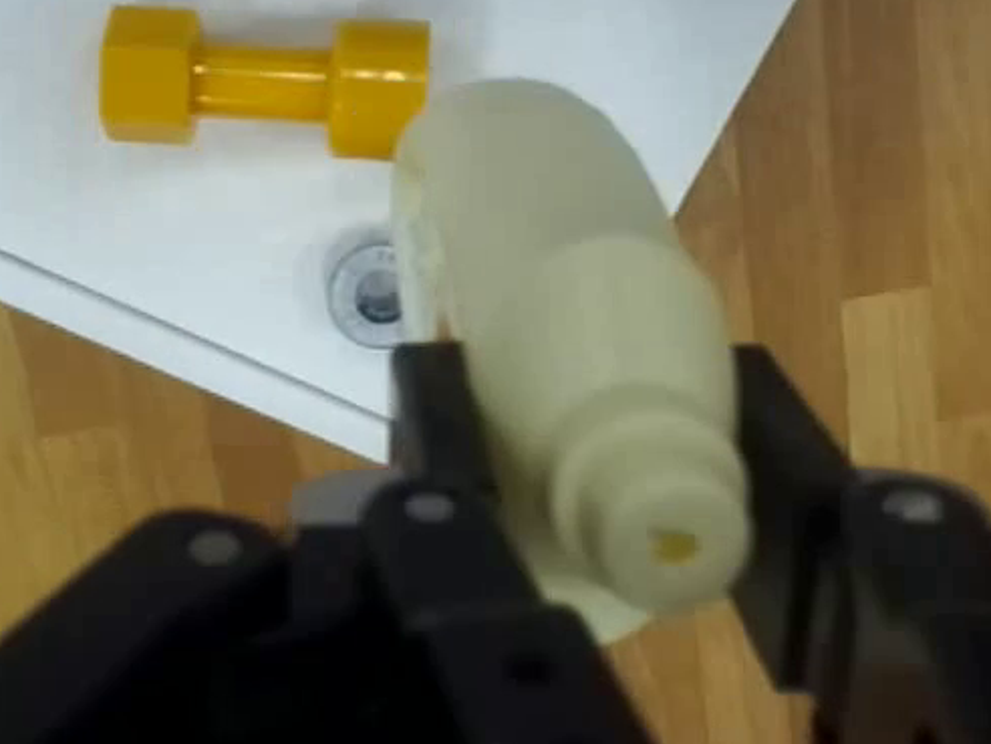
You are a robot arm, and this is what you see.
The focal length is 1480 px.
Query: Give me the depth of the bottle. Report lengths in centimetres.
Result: 15.1 centimeters
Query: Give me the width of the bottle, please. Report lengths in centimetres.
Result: 2.8 centimeters
